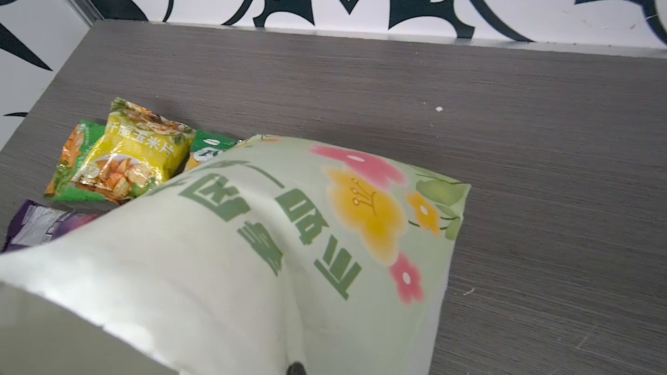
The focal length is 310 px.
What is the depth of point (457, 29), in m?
0.448
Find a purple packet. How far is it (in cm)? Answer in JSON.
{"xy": [38, 224], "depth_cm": 43.3}
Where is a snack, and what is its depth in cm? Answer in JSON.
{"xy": [140, 151], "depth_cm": 40.0}
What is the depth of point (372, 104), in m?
0.419
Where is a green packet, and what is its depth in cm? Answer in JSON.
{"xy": [69, 160], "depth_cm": 47.0}
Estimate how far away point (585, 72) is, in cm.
36.9
